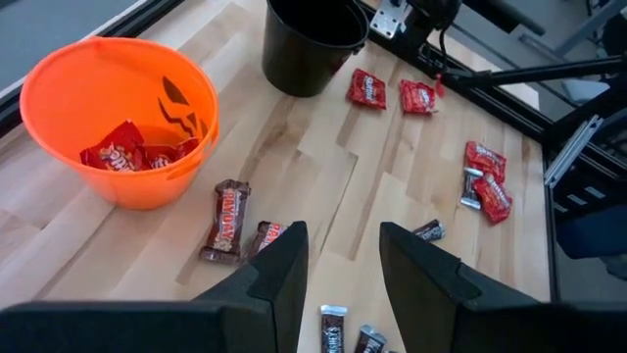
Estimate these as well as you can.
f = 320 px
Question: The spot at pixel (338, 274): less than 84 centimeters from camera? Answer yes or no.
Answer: Yes.

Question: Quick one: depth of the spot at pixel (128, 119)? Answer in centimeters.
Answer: 36.1

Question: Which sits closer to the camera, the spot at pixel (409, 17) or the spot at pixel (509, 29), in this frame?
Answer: spot at pixel (409, 17)

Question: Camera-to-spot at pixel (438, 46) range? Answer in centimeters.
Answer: 68.2

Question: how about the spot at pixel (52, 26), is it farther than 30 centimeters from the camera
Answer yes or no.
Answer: Yes.

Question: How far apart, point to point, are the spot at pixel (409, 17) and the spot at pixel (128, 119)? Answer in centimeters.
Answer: 51.4

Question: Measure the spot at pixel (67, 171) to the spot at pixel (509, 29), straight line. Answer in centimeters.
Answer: 102.4

